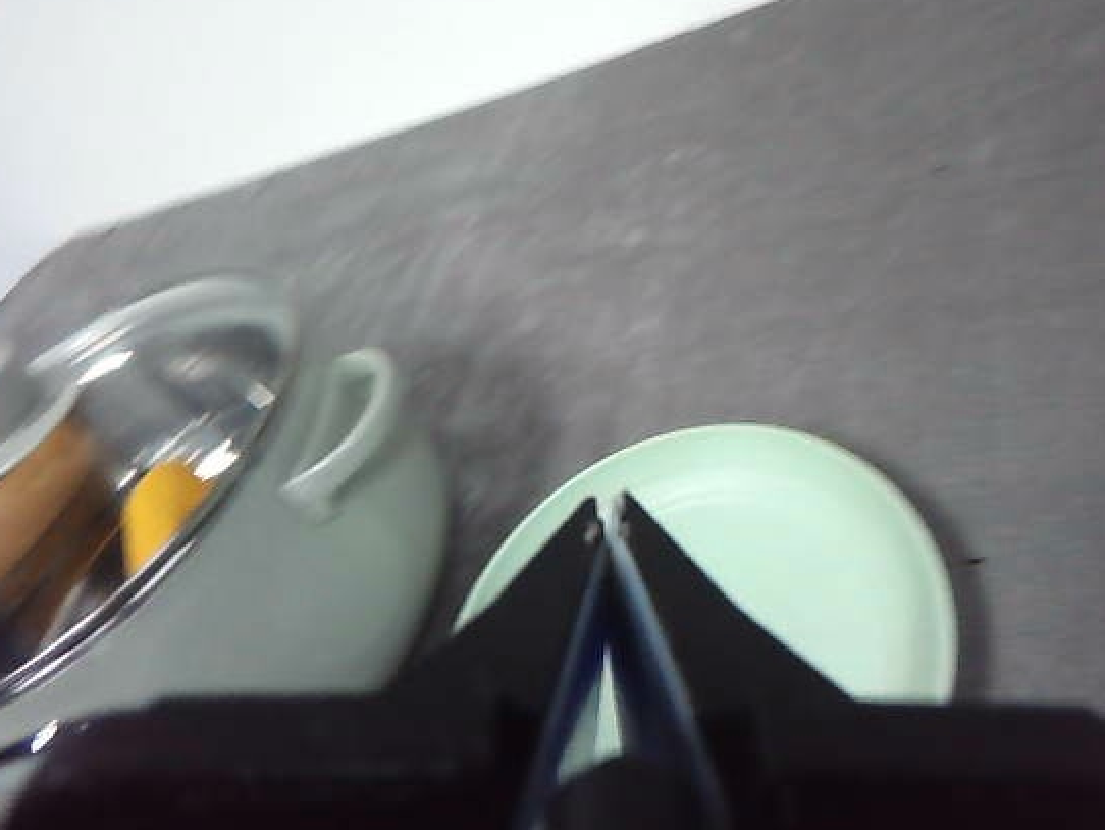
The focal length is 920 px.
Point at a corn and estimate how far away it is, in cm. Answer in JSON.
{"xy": [162, 512], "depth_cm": 43.2}
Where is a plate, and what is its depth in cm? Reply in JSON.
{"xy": [798, 551], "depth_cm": 36.8}
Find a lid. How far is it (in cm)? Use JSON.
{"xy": [94, 417], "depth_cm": 47.1}
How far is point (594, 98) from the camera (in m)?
0.756
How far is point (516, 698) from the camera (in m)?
0.076
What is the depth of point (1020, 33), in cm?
55.5
